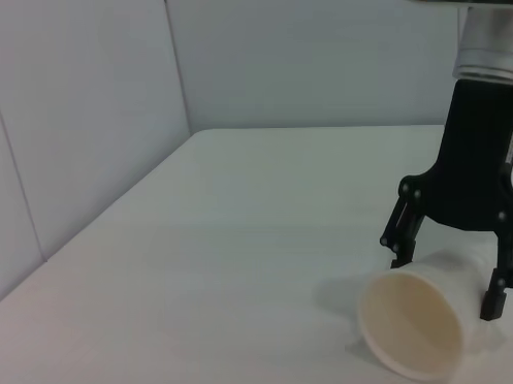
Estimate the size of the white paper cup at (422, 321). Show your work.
Physical size ≈ 8.2 cm
Edges: (366, 342), (481, 301)
Size in the image = sqrt((481 - 366)^2 + (342 - 301)^2) = 122 px
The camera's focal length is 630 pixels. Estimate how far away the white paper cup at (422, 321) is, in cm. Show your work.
Depth = focal length * physical size / size in the image = 630 * 8.2 / 122 = 42.3 cm
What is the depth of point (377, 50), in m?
0.829
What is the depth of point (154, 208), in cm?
68.4
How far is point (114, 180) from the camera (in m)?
0.727
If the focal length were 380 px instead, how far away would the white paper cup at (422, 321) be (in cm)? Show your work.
Depth = focal length * physical size / size in the image = 380 * 8.2 / 122 = 25.5 cm
